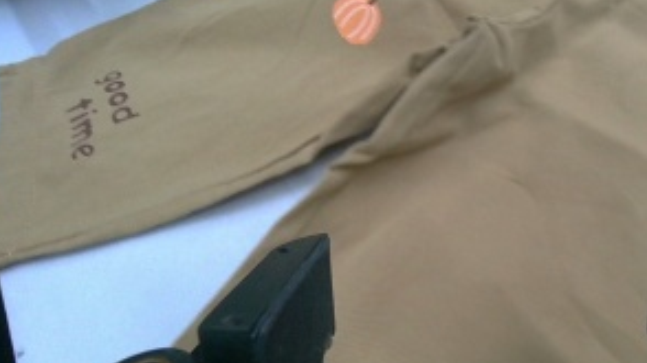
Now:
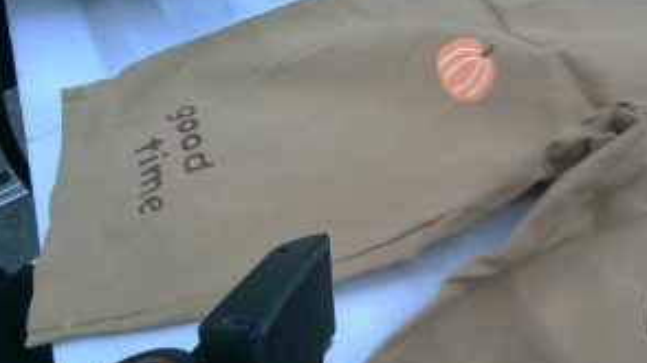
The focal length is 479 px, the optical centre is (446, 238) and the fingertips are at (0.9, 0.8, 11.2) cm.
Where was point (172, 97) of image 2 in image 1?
[99, 66]
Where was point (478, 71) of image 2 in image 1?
[367, 17]
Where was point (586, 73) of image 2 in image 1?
[455, 9]
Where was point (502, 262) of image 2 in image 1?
[375, 150]
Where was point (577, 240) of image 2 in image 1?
[451, 141]
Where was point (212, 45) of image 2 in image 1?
[133, 20]
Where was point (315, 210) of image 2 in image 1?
[229, 141]
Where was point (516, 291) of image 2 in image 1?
[396, 180]
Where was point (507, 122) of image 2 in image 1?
[393, 56]
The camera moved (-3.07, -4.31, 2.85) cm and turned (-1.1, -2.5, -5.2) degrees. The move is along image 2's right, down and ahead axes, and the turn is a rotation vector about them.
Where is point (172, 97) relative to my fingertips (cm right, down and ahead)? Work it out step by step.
Match in image 1: (99, 66)
Lens distortion: small
Without the rotation = (99, 66) rotated by (1.1, 2.5, 5.2) degrees = (144, 32)
Shift in y = 32 - 97 = -65 px
Pixels from centre = 32 - 238 = -206 px
Depth = (focal length * move down - pixels from centre * move ahead) / shift = (479 * (-4.31) - (-206) * 2.85) / (-65) = (-2064.49 - (-587.1)) / (-65) = -1477.39 / (-65) = 22.7 cm
Right of the camera ≈ -13.2 cm
Down from the camera ≈ -6.7 cm
From the fingertips = (right, down, depth) - fingertips = (-13.2, -6.7, 22.7) - (0.9, 0.8, 11.2) = (-14.1, -7.5, 11.5) cm
Is that point where the fingertips would close? no
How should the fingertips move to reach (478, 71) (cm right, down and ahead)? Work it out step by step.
Match in image 1: (367, 17)
Lens distortion: small
Without the rotation = (367, 17) rotated by (1.1, 2.5, 5.2) degrees = (408, 2)
Shift in x = 408 - 478 = -70 px
Pixels from centre = 408 - 446 = -38 px
Depth = (focal length * move right - pixels from centre * move ahead) / shift = (479 * (-3.07) - (-38) * 2.85) / (-70) = (-1470.53 - (-108.3)) / (-70) = -1362.23 / (-70) = 19.5 cm
Right of the camera = (x - centre x) * depth / focal length = (478 - 446) * 19.5 / 479 = 1.3 cm
Down from the camera = (y - centre y) * depth / focal length = (71 - 238) * 19.5 / 479 = -6.8 cm
From the fingertips = (right, down, depth) - fingertips = (1.3, -6.8, 19.5) - (0.9, 0.8, 11.2) = (0.4, -7.6, 8.3) cm
Is that point where the fingertips would close? no
